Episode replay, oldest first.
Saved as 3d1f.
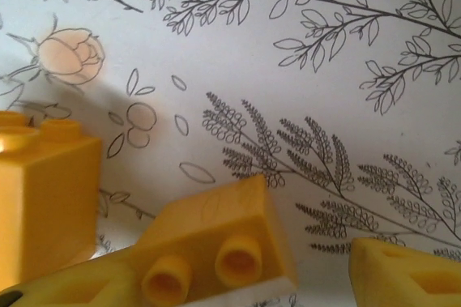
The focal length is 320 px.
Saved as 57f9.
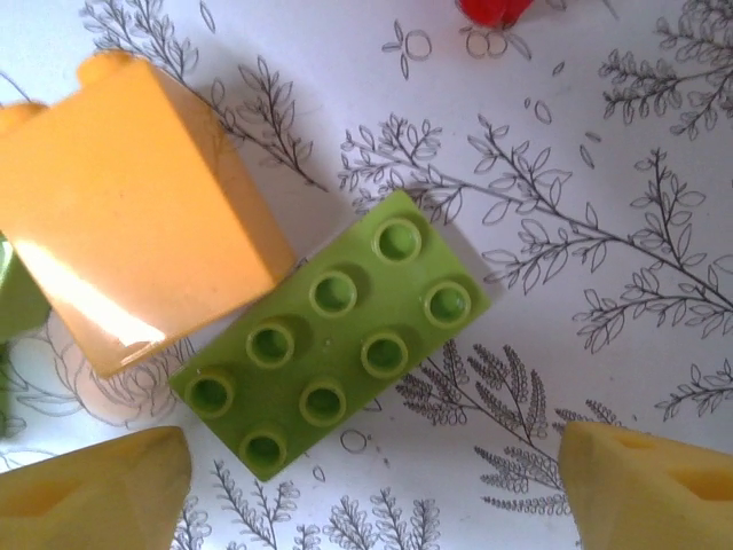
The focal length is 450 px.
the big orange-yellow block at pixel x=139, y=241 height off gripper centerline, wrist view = up: 4.8 cm
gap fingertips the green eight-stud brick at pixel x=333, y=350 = 2.2 cm
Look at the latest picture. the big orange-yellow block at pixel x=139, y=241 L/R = left
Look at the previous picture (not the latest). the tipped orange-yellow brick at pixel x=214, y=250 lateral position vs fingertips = left: 1.0 cm
